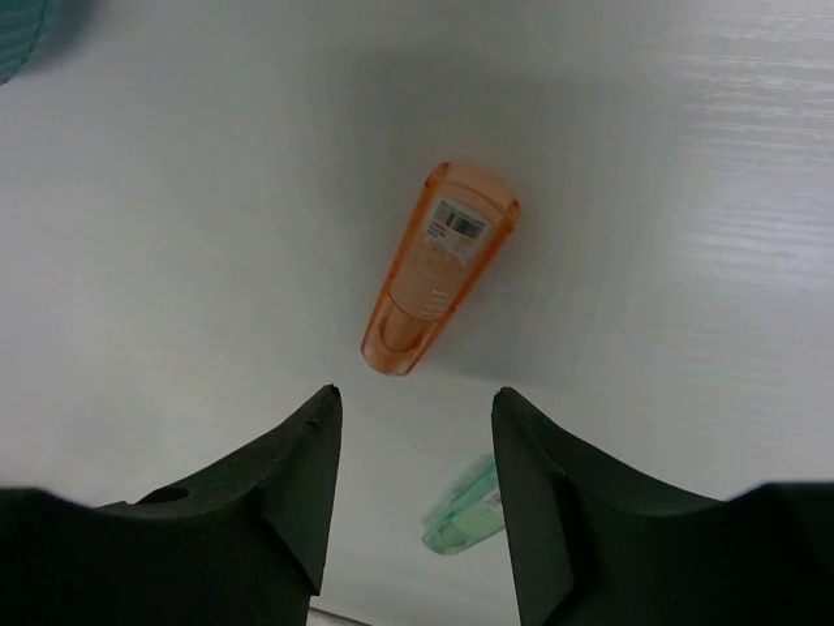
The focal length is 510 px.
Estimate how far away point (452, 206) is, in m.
0.135
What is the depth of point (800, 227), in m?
0.125
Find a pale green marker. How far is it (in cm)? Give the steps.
Position in the image: (468, 511)
Opposite edges: (447, 489), (493, 534)
Size in pixels = √((493 - 447)² + (534 - 489)²) = 64 px
Actual size ≈ 2.9 cm
Depth = focal length · actual size / size in pixels = 510 · 2.9 / 64 = 23.1 cm
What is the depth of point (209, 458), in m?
0.292
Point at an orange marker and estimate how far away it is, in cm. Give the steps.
Position in the image: (441, 269)
Opposite edges: (398, 246), (469, 294)
Size in pixels = √((469 - 398)² + (294 - 246)²) = 86 px
Actual size ≈ 2.5 cm
Depth = focal length · actual size / size in pixels = 510 · 2.5 / 86 = 14.8 cm
